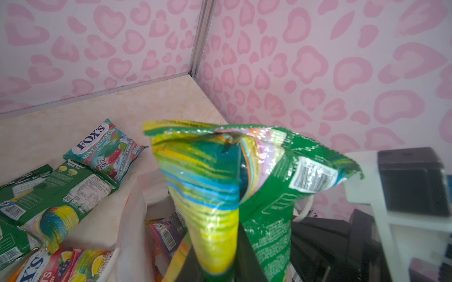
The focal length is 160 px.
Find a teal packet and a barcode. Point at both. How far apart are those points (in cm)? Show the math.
Teal packet: at (106, 150), depth ≈ 40.4 cm
Barcode: at (170, 243), depth ≈ 29.7 cm
Offset in the image plane ≈ 25.3 cm
Depth offset = 40.4 - 29.7 = 10.7 cm
Distance = sqrt(offset in the image plane^2 + depth offset^2) = sqrt(25.3^2 + 10.7^2) = 27.5 cm
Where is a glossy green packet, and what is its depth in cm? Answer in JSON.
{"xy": [272, 155], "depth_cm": 8.0}
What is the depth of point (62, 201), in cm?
30.9
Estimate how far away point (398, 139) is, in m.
0.350
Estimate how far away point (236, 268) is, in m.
0.067
